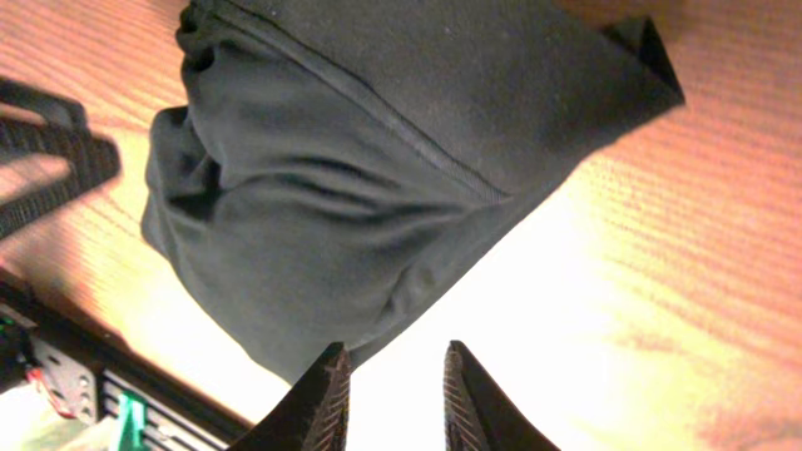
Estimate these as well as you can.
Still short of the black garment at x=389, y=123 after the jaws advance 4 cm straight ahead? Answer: Yes
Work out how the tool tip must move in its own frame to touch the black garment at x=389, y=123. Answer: 0.4 cm left, then 4.1 cm up, then 9.0 cm forward
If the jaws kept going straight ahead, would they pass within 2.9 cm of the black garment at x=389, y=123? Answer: No
